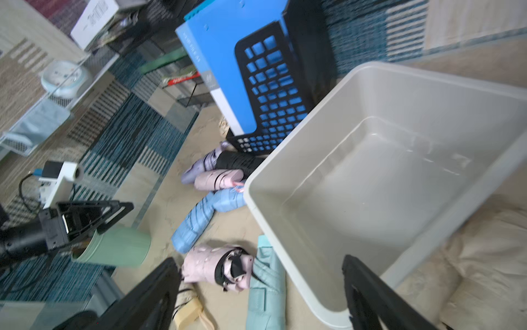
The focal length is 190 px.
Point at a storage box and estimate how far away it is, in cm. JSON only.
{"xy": [405, 148], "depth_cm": 34.7}
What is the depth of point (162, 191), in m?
0.726
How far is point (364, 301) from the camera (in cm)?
7.9
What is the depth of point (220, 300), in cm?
39.4
